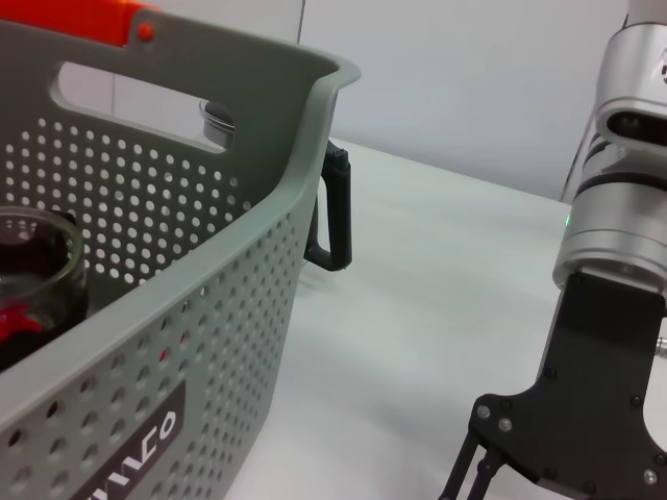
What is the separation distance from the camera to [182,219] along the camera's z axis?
0.35 m

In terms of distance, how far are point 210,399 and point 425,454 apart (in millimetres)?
168

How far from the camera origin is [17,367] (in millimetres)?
120

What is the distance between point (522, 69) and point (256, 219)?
651 mm

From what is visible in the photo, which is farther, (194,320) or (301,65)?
(301,65)

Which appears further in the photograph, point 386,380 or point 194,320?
point 386,380

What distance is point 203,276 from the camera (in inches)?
6.38

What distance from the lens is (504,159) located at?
812 mm

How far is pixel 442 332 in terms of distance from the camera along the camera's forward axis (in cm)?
46.3

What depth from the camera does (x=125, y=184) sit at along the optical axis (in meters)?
0.36

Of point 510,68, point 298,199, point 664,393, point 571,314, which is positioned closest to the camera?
point 298,199

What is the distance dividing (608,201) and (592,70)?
1.690 ft

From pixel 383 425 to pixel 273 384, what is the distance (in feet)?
0.26

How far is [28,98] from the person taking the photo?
1.159 feet

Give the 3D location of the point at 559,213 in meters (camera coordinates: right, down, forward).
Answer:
(0.272, -0.048, 0.748)

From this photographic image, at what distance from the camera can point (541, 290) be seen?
0.56 meters

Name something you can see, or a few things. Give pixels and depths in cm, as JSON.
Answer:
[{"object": "bin wall", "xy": [208, 313], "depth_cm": 19.3}]

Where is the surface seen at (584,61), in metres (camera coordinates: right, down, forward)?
(0.297, -0.223, 0.741)
